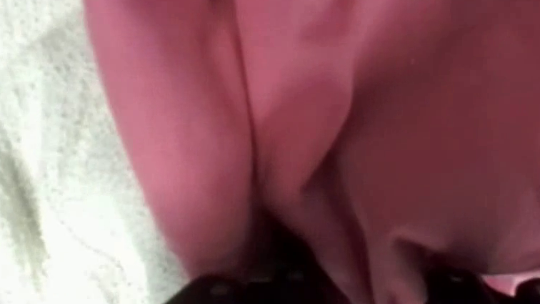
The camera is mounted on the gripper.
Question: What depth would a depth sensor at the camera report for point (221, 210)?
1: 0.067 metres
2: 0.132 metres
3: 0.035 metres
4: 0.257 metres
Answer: 2

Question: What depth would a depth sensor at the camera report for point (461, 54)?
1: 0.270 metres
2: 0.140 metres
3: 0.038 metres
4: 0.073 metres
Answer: 2

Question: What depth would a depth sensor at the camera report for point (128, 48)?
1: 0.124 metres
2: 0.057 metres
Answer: 1

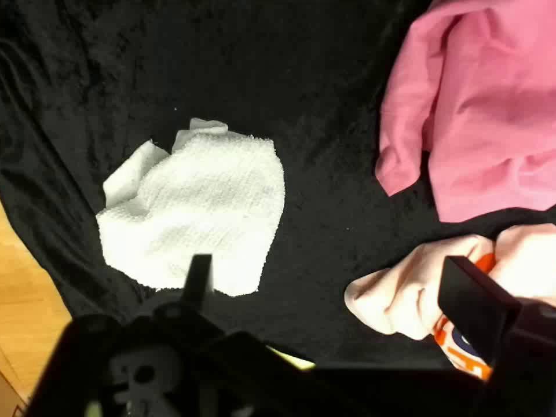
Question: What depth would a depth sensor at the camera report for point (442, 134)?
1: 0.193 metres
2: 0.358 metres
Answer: 2

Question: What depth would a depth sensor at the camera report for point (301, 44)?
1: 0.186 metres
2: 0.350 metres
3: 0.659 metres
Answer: 2

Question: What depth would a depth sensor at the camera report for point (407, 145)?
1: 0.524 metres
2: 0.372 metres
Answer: 2

